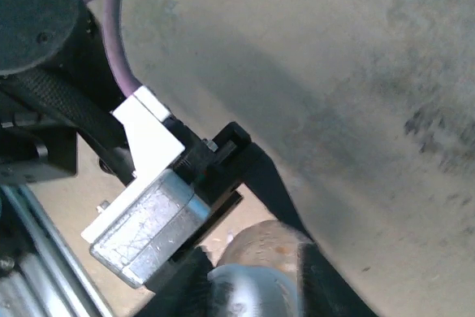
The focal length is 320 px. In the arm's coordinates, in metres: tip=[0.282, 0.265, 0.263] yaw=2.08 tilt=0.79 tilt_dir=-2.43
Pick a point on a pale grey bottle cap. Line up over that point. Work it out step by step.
Pale grey bottle cap: at (254, 310)
Spot straight below the gripper: (255, 261)
Error right in the picture ≈ 0.000 m
Error up in the picture ≈ -0.012 m
Picture right, in the arm's axes = (cos(yaw), sin(yaw)) = (cos(2.08), sin(2.08)) = (-0.487, 0.873)
Picture up, in the arm's axes = (-sin(yaw), cos(yaw)) = (-0.873, -0.487)
Move = error right × picture right + error up × picture up = 0.000 × (-0.487, 0.873) + (-0.012) × (-0.873, -0.487) = (0.010, 0.006) m
New position = tip + move = (0.282, 0.265) + (0.010, 0.006) = (0.292, 0.271) m
Distance to move = √(0.010² + 0.006²) = 0.012 m
Lined up to begin with (within 0.02 m)? 0.012 < 0.02, so yes
